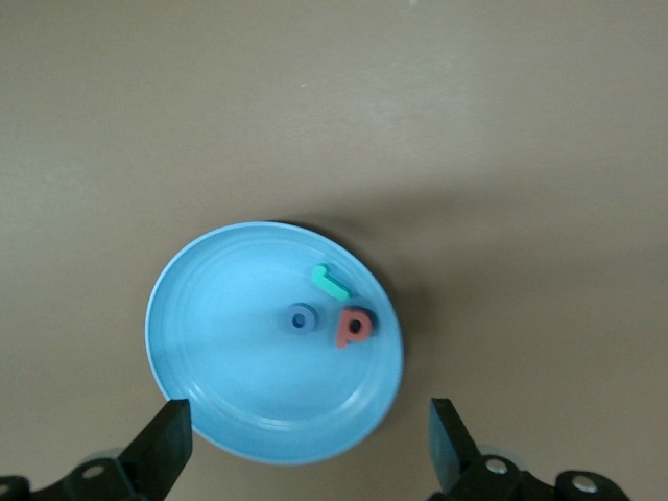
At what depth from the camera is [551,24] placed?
9.92 inches

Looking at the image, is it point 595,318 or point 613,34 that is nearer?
point 613,34

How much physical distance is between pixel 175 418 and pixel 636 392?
1.079ft

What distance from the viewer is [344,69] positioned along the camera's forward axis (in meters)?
0.272

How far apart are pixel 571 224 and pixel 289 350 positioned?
22.6 centimetres

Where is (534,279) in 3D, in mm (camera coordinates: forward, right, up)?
(291, 143, -17)

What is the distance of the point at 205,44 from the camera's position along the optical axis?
27.9 cm

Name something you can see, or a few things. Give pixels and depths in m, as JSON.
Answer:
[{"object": "blue plate", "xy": [210, 271], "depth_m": 0.309}]

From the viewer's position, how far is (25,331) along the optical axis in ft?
1.158

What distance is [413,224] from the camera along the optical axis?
0.292m

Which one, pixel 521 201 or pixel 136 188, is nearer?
pixel 521 201

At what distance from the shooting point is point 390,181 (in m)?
0.286

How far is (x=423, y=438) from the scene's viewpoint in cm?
33.2

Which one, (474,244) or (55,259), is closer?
(474,244)

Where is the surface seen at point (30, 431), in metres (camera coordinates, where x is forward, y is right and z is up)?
(0.379, -0.289, -0.167)

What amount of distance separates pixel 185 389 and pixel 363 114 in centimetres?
25.5

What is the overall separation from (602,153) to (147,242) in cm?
33.6

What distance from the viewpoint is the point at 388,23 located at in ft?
0.861
